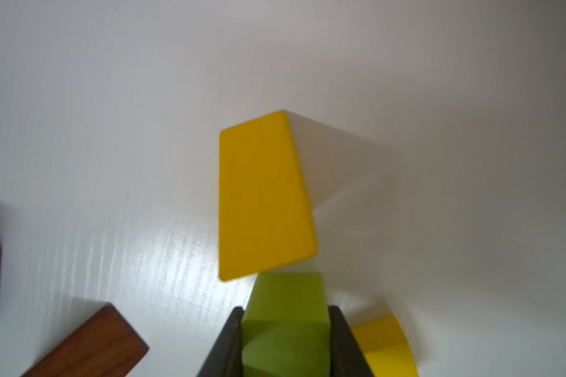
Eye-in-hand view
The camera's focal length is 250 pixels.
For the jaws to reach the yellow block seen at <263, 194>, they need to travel 0.01 m left, 0.05 m up and 0.01 m forward.
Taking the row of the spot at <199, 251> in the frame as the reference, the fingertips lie below it.
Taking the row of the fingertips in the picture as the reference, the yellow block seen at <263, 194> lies above it.
